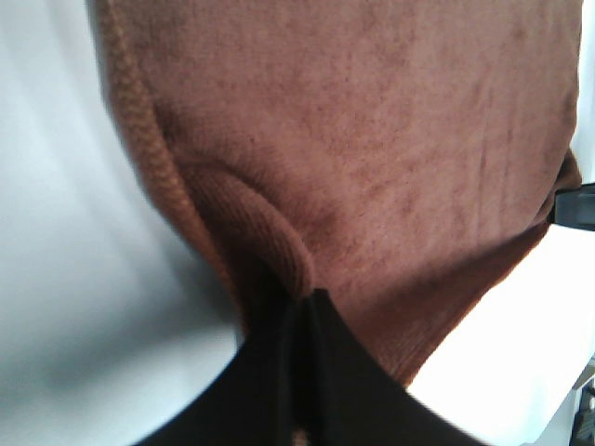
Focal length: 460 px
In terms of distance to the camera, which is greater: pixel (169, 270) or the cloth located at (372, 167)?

The cloth located at (372, 167)

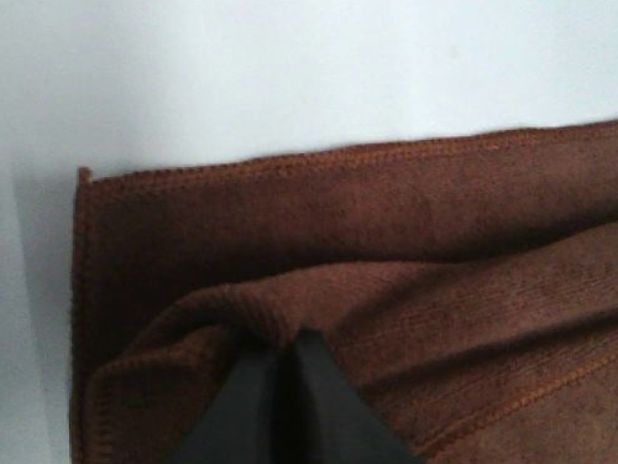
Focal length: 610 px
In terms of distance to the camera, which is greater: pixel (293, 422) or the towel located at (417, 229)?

The towel located at (417, 229)

